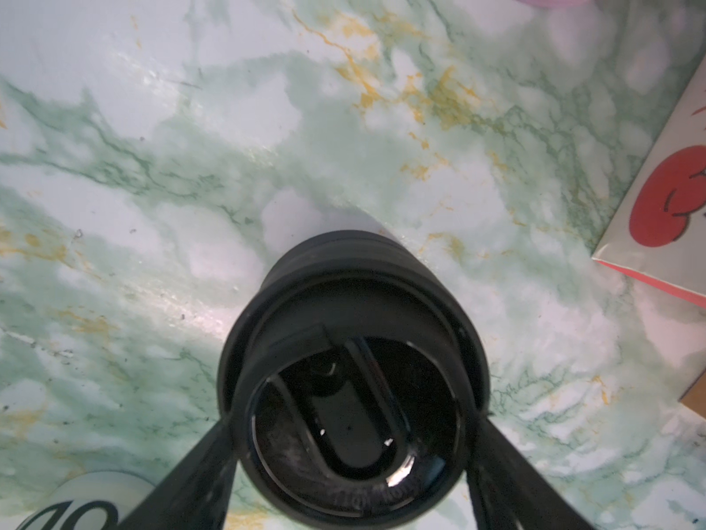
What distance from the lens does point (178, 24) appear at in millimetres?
102

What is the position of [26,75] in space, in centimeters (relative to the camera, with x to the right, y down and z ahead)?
(-11.4, -6.2, 10.0)

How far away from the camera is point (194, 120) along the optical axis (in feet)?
0.37

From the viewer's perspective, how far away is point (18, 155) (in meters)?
0.11

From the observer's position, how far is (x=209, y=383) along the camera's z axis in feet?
0.48

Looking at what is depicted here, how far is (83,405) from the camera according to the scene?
13.9 cm

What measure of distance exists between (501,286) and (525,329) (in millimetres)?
30

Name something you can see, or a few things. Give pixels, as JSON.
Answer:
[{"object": "lids", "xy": [341, 294]}]

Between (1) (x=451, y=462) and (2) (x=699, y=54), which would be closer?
(1) (x=451, y=462)

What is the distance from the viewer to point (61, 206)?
11.4 centimetres

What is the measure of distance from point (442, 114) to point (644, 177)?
10.3 centimetres

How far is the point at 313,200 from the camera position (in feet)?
0.42

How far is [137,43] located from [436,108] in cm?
11.4

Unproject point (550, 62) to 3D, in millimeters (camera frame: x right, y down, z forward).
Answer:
(83, -80, 124)

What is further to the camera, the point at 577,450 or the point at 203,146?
the point at 577,450

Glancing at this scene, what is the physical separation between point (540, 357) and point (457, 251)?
0.08 metres

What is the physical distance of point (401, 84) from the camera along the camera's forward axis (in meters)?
0.12

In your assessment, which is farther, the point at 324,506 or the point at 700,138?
the point at 700,138
